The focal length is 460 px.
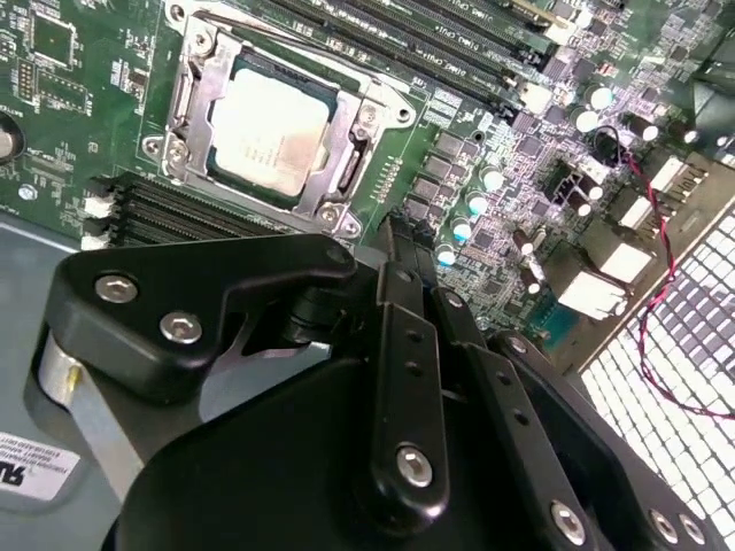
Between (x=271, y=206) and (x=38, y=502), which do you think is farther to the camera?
(x=271, y=206)

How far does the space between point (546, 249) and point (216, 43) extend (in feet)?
0.540

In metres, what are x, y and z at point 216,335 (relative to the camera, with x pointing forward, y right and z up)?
(0.073, -0.024, -0.010)

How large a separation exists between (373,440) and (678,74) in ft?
0.616

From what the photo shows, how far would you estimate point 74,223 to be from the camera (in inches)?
8.67

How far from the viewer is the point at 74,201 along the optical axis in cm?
21.4

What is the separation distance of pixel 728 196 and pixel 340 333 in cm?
15.1

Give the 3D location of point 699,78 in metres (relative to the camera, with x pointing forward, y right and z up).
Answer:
(0.171, 0.127, 0.074)

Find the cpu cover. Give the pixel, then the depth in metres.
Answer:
(370,118), 0.182 metres

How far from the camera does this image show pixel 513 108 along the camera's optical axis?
16.8 cm

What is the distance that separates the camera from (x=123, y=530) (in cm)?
4.9

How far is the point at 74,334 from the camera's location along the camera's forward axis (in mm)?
68

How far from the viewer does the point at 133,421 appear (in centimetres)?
6.5

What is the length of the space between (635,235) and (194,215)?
19.3cm

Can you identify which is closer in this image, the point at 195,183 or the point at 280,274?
the point at 280,274

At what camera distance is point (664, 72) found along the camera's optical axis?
17.1 centimetres

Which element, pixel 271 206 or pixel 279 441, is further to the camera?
pixel 271 206

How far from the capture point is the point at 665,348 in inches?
6.51
